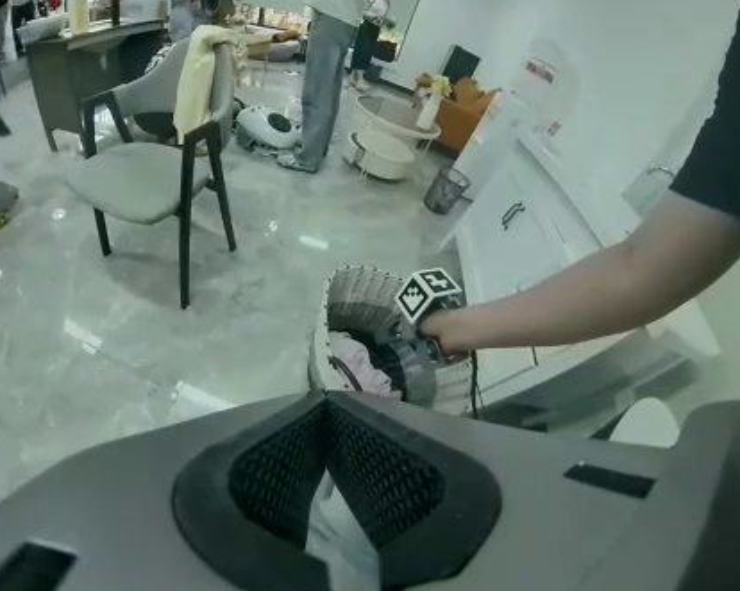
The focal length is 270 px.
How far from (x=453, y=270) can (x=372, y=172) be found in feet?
2.955

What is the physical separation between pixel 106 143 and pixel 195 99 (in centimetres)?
151.4

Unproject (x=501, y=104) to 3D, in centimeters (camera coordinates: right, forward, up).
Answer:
(103.0, 166.0, 137.0)

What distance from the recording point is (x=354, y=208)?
1.627m

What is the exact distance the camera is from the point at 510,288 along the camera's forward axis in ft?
3.338

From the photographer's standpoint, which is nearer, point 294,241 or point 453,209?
point 294,241

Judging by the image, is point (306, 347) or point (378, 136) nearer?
point (306, 347)

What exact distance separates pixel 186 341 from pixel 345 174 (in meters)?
1.525

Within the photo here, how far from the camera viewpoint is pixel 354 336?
3.394 feet

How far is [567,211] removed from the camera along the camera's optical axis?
0.800m

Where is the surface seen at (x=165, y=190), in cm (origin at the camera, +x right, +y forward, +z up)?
(-58.6, 60.3, 29.9)

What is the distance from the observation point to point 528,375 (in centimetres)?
81.2

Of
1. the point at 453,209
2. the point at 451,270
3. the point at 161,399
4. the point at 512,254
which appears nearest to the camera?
the point at 161,399

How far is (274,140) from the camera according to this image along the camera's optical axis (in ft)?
5.114

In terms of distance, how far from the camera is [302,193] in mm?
1528

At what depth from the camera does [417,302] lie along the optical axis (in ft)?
1.527

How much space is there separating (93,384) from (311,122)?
1690 mm

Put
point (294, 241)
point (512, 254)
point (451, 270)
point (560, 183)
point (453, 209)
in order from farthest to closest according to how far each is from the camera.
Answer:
point (453, 209), point (451, 270), point (294, 241), point (512, 254), point (560, 183)

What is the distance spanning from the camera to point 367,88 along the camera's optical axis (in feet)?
11.261

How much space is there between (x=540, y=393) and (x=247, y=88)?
3.571m

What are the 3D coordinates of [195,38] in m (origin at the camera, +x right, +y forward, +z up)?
(-0.504, 0.493, 0.785)

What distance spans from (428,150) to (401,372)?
2.540 meters

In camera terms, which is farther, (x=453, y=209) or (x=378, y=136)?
(x=453, y=209)
